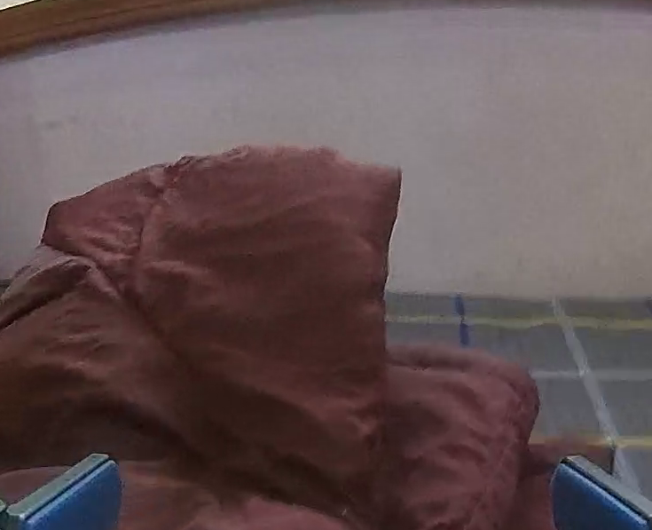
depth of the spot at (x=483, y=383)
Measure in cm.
26.1 cm
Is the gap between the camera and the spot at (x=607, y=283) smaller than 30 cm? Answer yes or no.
No
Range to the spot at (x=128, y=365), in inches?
9.5 in
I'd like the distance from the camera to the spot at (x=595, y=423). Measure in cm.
47.7 cm
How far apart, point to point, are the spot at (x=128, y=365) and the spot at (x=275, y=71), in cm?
55.6 cm
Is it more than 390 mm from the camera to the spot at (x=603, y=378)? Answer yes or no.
Yes
